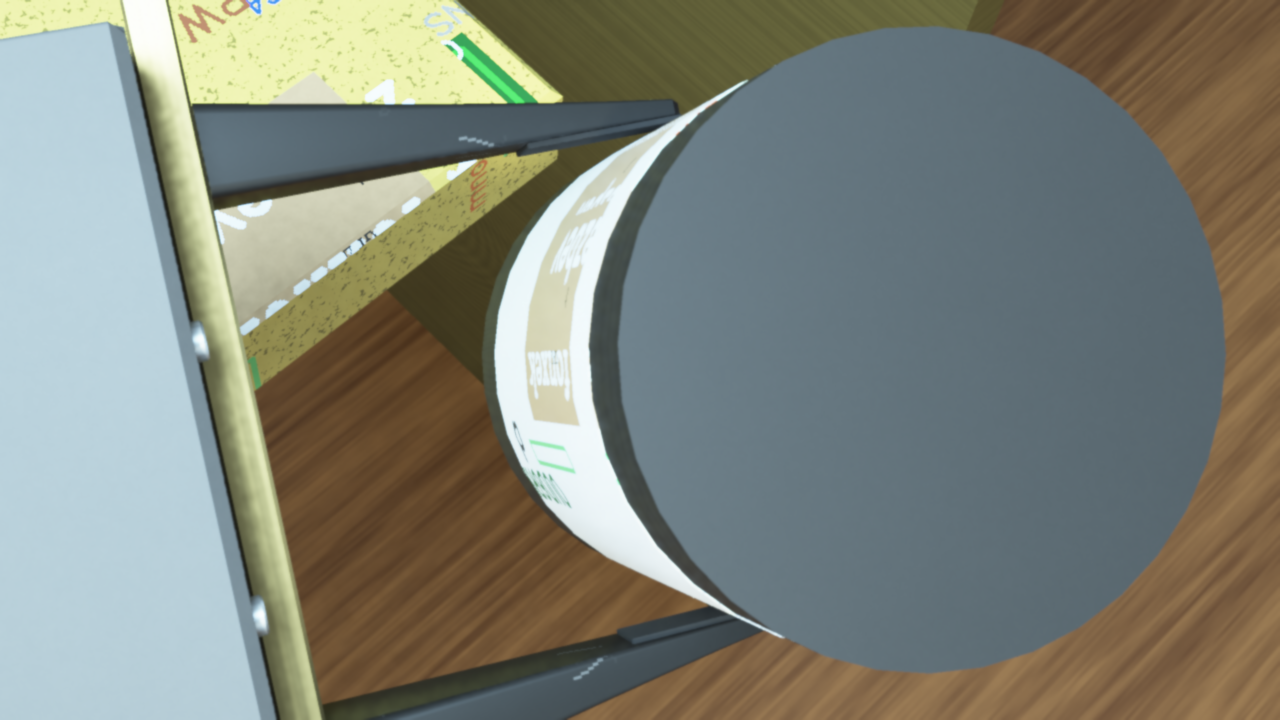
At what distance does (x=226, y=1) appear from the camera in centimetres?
42.2

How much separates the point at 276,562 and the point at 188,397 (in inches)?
1.21

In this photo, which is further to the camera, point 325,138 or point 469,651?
point 469,651

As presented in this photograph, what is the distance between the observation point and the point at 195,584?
0.215 m

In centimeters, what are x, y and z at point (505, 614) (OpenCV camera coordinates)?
(-8.0, 15.2, 110.1)

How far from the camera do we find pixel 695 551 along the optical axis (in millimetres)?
184

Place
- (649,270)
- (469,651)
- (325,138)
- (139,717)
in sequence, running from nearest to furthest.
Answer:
(649,270), (139,717), (325,138), (469,651)

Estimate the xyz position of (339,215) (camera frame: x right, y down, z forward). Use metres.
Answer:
(-0.065, -0.031, 0.399)

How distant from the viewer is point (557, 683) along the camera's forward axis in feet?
0.794

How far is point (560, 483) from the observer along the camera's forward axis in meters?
0.236

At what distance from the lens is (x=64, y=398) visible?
212 mm

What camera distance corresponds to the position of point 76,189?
213 millimetres

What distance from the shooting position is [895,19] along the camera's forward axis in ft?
2.020

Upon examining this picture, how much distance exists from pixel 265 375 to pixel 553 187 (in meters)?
0.504

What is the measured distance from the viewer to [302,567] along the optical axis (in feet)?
3.619

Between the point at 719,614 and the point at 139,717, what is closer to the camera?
the point at 139,717

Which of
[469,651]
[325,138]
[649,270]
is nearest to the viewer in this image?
[649,270]

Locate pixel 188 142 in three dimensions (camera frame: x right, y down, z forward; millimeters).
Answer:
(-58, -28, 234)

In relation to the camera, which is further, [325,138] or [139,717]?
[325,138]

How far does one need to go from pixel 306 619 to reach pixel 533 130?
34.83 inches

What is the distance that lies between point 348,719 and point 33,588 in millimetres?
46

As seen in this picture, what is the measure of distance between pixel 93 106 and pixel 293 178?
0.029 m
